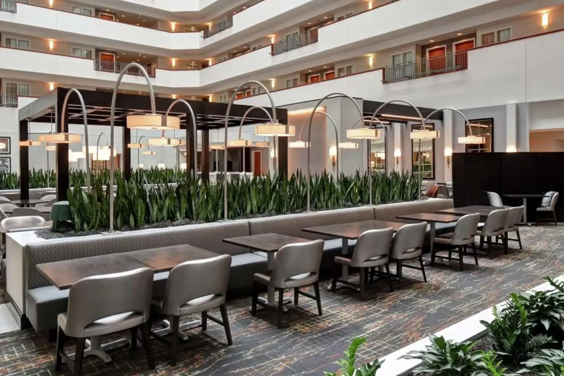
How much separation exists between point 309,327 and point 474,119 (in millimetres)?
11278

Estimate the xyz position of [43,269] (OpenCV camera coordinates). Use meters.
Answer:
(-1.98, 0.69, 3.99)

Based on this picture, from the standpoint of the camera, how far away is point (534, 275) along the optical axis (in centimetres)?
596

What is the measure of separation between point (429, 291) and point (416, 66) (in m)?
11.8

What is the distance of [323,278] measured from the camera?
6.24 m

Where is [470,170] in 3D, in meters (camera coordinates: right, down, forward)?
(5.16, -0.47, 11.93)

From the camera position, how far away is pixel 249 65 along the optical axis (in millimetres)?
21982

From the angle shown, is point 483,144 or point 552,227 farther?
point 483,144

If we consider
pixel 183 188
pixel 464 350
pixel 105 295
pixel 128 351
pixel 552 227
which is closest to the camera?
pixel 464 350

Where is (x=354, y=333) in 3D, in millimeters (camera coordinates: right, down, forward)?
(683, 1358, 4148)

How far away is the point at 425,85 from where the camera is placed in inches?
585

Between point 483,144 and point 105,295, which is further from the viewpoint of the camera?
point 483,144

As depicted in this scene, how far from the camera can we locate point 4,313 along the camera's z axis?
506 cm

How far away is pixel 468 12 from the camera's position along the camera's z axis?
13.8m

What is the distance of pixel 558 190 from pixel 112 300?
11.3 meters

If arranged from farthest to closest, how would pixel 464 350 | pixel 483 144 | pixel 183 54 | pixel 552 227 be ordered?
pixel 183 54 > pixel 483 144 > pixel 552 227 > pixel 464 350

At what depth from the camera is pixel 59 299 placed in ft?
13.6

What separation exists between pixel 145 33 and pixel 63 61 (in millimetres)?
4291

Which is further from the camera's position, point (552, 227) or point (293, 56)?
point (293, 56)

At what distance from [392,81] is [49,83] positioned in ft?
53.5

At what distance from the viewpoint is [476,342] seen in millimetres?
3179

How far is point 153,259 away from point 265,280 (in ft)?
3.53

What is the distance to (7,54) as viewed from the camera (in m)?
20.4
